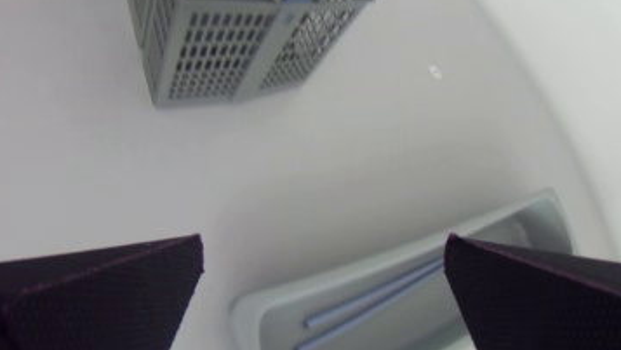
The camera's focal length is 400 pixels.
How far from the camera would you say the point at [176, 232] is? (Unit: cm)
25.6

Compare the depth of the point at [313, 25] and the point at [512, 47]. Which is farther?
point at [512, 47]

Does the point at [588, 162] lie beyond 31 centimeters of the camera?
Yes

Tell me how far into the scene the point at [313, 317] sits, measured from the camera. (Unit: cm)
26.6

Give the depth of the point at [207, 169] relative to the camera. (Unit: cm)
28.6

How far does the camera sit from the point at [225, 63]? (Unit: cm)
25.6

